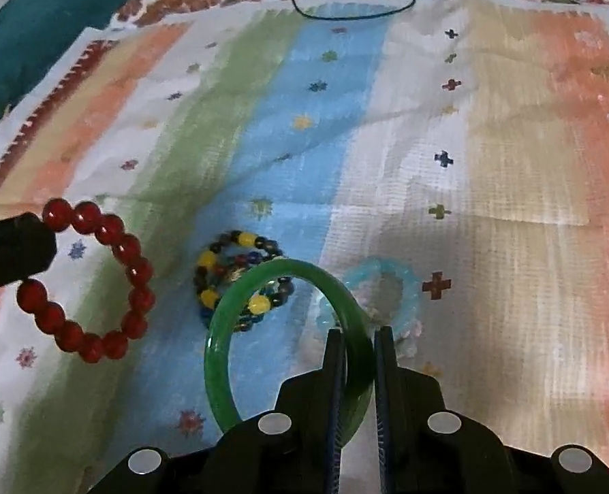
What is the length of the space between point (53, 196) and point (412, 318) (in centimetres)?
43.4

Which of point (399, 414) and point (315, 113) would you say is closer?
point (399, 414)

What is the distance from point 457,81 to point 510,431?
33.3 centimetres

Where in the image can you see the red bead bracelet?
[95, 280]

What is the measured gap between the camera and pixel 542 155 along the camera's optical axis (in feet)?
1.00

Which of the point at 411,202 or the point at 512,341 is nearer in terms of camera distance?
the point at 512,341

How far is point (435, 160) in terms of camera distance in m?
0.32

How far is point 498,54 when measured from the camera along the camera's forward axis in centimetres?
40.1

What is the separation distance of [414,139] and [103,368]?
12.44 inches

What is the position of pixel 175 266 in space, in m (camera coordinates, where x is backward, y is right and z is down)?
(-0.332, -0.106, 0.016)

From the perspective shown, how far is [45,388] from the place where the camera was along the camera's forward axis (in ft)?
0.94

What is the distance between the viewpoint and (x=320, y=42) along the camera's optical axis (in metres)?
0.49

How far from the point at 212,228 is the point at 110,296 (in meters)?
0.11

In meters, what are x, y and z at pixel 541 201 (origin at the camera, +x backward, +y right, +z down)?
(-0.279, 0.178, -0.035)

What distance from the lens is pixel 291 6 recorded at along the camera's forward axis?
22.92 inches

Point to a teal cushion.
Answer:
(7, 24)

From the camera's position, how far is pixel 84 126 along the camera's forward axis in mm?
518

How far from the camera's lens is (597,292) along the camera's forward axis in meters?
0.23

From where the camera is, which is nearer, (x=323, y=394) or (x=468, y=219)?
(x=323, y=394)
